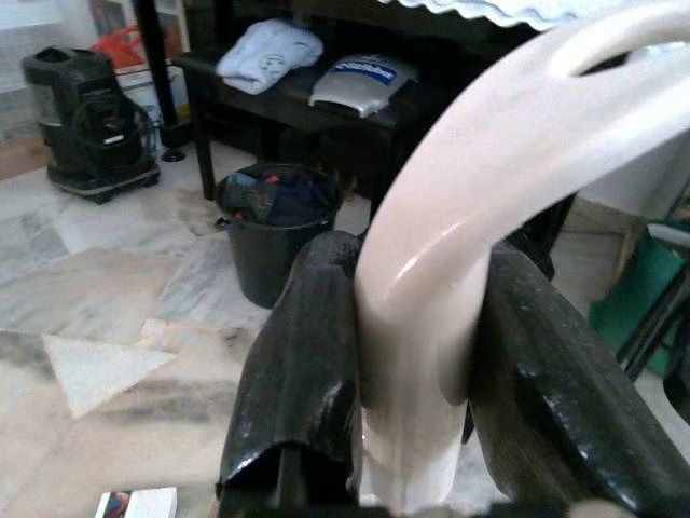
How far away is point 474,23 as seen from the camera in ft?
2.617

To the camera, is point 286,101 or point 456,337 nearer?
point 456,337

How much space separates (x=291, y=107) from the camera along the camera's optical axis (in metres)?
0.980

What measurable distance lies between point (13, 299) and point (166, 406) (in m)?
0.516

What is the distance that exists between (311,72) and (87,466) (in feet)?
3.078

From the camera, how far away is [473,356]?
0.073 metres

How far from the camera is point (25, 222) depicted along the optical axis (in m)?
1.268

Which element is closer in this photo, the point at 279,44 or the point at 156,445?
the point at 156,445

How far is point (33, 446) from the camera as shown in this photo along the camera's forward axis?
79.1 cm

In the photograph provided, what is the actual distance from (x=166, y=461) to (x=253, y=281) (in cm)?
40.6

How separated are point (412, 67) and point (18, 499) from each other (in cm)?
112.2

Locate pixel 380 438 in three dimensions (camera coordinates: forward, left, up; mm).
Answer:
(84, -5, -38)

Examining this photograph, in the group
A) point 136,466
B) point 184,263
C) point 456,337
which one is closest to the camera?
point 456,337

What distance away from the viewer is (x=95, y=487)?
0.747m

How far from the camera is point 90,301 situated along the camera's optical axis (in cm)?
104.6

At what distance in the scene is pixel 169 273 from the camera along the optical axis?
1144 millimetres

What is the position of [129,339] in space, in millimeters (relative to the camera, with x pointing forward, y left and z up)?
(972, 504, -214)

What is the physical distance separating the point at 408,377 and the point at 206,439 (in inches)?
34.38

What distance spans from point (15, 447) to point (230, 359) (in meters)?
0.403

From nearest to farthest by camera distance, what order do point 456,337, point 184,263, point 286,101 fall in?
point 456,337 → point 286,101 → point 184,263

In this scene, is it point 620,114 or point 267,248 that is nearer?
point 620,114

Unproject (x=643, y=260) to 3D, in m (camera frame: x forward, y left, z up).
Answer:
(1.018, -0.673, -0.039)

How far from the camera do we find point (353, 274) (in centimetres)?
7.3
